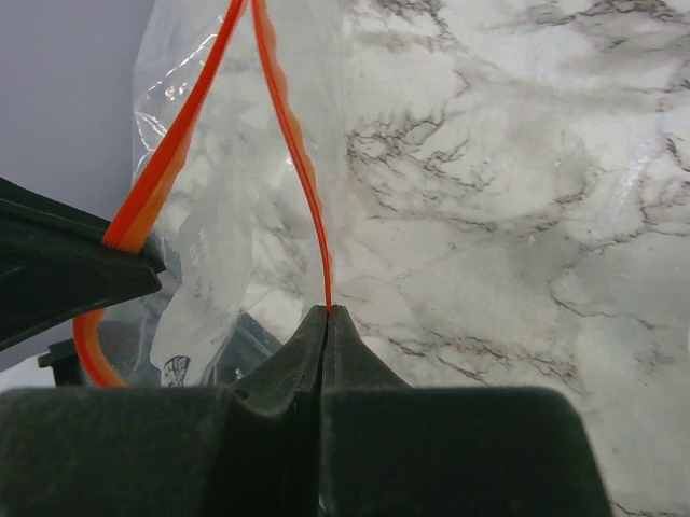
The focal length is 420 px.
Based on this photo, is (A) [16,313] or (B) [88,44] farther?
(B) [88,44]

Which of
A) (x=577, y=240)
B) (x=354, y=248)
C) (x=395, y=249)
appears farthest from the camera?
(x=354, y=248)

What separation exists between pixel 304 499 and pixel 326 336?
0.154 ft

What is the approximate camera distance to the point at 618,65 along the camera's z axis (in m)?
0.223

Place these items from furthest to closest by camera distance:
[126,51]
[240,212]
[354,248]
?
[126,51]
[240,212]
[354,248]

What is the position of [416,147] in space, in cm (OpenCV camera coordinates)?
(4.9, -8.1, 30.1)

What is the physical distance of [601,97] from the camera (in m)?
0.228

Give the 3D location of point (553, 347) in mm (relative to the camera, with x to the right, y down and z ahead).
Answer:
(119, 50, 244)

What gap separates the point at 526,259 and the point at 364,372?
0.646 ft

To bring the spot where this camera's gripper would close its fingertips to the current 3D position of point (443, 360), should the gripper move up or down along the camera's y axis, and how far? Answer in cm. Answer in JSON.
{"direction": "down", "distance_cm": 4.8}

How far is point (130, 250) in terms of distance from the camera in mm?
133

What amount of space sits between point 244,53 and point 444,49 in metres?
0.231

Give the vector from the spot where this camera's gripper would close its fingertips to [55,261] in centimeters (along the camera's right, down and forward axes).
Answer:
(-7.8, -2.0, -2.9)

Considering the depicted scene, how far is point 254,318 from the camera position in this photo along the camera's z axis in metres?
0.415

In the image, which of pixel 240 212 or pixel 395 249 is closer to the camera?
pixel 395 249

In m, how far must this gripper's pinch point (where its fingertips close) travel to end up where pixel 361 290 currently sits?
0.184

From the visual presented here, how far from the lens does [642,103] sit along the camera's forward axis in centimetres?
21.6

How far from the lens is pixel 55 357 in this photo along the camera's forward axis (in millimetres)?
334

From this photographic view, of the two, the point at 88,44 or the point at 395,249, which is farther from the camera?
the point at 88,44

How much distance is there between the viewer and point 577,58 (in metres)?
0.235

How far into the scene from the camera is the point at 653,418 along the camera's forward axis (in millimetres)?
213

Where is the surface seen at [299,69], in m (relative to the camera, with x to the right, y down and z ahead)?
(-0.043, -0.171, 0.376)

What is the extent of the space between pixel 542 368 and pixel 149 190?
0.229m

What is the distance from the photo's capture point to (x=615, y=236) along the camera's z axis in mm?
224

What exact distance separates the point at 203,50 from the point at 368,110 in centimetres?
26.6

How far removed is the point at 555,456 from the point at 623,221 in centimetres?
23.4

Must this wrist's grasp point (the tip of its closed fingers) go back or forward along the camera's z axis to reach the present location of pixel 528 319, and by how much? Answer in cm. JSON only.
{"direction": "forward", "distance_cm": 10.3}
